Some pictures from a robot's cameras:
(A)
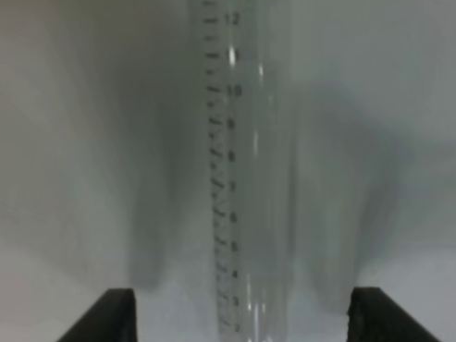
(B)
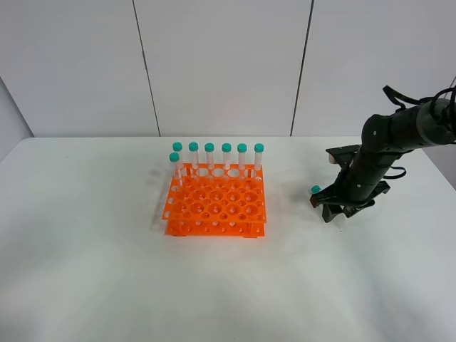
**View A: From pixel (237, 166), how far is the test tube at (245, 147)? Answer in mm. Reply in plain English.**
Around 5 mm.

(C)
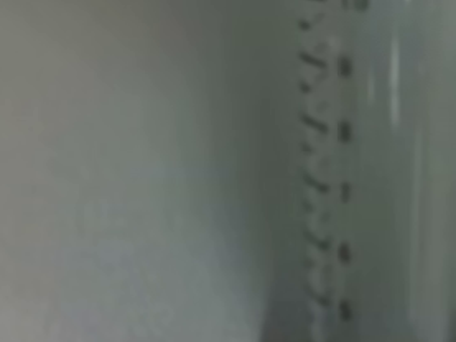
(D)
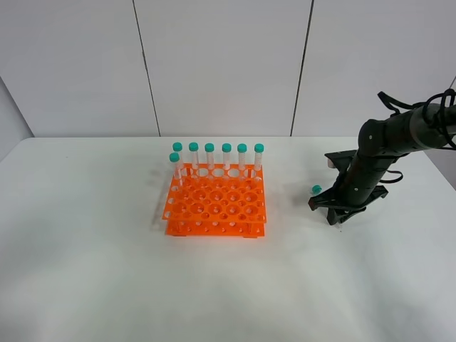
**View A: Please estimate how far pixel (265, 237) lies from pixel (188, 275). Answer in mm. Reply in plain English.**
approx 21 mm

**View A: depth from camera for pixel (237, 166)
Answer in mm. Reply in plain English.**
That's 129 mm.

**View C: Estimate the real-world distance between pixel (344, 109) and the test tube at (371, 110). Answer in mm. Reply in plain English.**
It's about 3 mm.

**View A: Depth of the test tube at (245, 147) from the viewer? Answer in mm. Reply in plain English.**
Around 128 mm.

